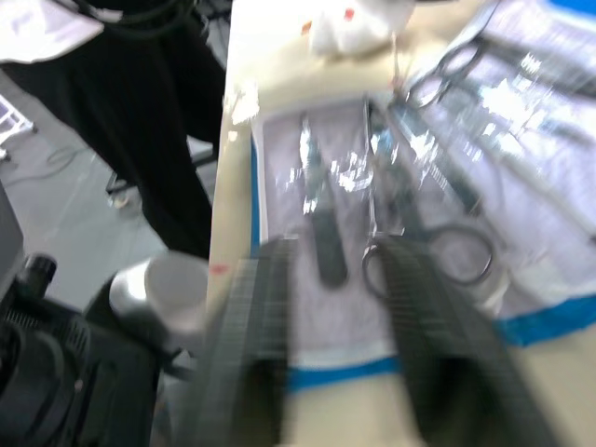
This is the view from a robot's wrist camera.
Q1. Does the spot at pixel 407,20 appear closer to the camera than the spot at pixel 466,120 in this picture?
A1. no

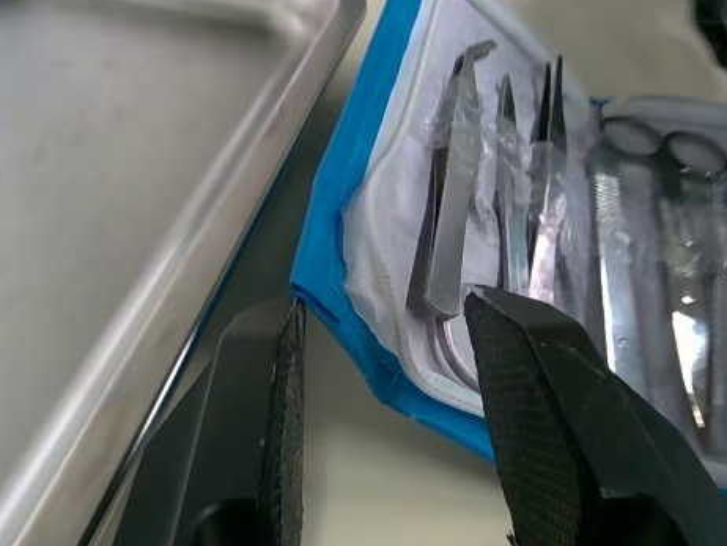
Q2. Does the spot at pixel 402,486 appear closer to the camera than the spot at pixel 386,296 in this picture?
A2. no

